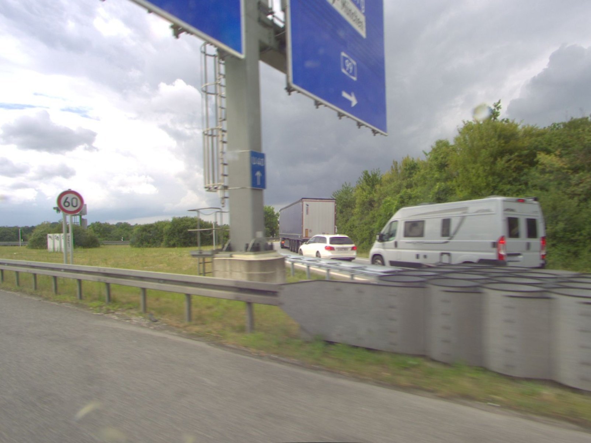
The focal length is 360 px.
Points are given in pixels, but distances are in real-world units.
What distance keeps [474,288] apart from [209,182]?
7.59 meters

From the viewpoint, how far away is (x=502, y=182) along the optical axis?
20323 millimetres

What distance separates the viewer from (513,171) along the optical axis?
795 inches

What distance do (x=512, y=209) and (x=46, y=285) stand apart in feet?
42.0

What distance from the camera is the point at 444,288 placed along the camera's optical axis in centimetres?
419

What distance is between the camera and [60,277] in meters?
10.6

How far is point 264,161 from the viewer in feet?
30.4

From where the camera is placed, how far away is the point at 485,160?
2030cm

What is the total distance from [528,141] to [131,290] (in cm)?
2184

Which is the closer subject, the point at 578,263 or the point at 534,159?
the point at 578,263

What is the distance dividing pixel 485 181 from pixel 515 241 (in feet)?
40.1

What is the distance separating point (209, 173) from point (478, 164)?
17.3 meters

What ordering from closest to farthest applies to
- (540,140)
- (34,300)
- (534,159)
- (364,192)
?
(34,300) < (540,140) < (534,159) < (364,192)

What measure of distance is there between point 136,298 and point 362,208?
108 ft

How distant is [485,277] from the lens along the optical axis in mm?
4524

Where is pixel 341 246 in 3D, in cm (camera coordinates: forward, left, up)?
(1793, -232, -120)

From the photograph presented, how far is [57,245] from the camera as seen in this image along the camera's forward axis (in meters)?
37.7

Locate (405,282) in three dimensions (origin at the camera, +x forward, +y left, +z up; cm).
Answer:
(461, -143, -77)

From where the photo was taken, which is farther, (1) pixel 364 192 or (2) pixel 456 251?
(1) pixel 364 192

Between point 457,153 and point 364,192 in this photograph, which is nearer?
point 457,153

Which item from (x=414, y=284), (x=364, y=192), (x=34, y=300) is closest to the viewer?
(x=414, y=284)

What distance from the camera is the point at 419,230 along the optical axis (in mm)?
13926

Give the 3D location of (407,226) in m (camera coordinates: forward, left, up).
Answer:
(12.05, -3.80, -0.17)
